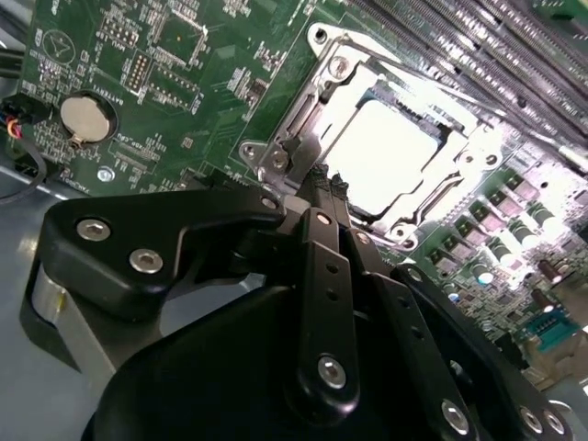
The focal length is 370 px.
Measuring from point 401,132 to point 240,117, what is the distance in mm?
68

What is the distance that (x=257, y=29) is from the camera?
138 mm

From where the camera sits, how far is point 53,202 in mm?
167

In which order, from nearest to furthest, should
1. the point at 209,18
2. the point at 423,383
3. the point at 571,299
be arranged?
1. the point at 423,383
2. the point at 209,18
3. the point at 571,299

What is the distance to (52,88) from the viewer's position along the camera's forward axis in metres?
0.151

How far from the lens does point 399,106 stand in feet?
0.488

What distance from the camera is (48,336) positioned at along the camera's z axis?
0.078 m

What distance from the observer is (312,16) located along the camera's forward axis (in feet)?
0.443

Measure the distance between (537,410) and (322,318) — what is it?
5.4cm

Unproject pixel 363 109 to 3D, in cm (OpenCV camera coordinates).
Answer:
(2.8, -4.3, 14.5)

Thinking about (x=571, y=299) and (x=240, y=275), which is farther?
(x=571, y=299)

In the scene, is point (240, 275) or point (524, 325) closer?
point (240, 275)

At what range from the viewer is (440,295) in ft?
0.368

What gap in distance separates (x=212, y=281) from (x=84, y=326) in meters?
0.040

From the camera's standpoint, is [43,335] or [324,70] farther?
[324,70]

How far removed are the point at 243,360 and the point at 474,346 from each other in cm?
6.3

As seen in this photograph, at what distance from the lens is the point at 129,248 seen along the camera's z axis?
0.072 m

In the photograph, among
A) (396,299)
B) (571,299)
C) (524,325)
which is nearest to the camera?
(396,299)

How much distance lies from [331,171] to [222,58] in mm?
64

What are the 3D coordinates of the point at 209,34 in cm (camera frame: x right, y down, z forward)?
(-3.2, -7.1, 13.9)

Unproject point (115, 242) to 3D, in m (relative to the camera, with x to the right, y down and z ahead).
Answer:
(-0.035, 0.005, 0.072)

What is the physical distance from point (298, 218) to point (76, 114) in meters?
0.105

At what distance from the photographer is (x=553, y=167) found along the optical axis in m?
0.165
